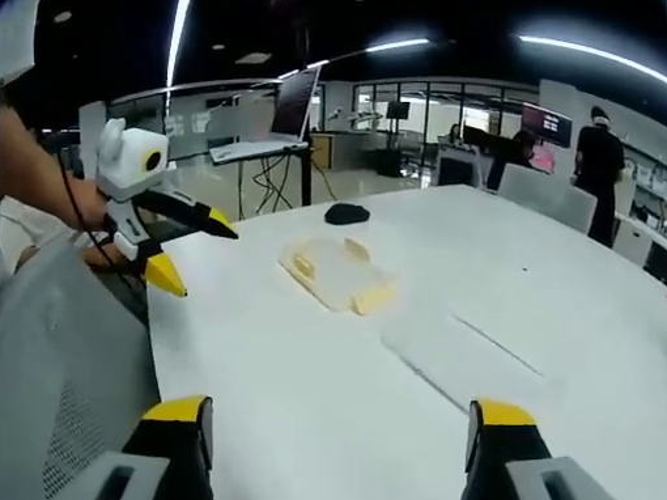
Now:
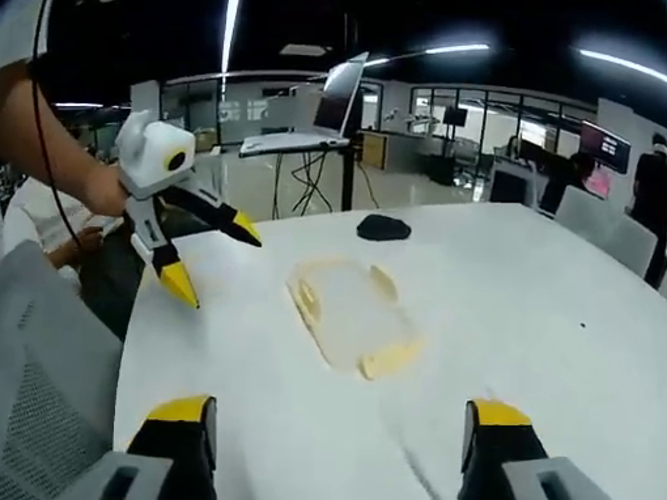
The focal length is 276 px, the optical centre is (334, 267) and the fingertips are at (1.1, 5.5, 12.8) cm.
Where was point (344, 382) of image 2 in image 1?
[344, 318]
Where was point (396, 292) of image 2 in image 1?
[369, 255]
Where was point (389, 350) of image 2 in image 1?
[372, 293]
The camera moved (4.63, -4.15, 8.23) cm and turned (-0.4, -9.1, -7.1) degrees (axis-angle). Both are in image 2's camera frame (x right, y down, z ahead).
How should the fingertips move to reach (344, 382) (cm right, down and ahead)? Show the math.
Same point in image 1: (344, 318)
Lens distortion: too large to triangulate
Estimated depth ≈ 23.3 cm
Right of the camera ≈ 0.9 cm
Down from the camera ≈ 10.4 cm
From the fingertips = (right, down, depth) - fingertips = (0.9, 10.4, 23.3) - (1.1, 5.5, 12.8) = (-0.2, 4.9, 10.5) cm
Would the fingertips close on that exact spot? no
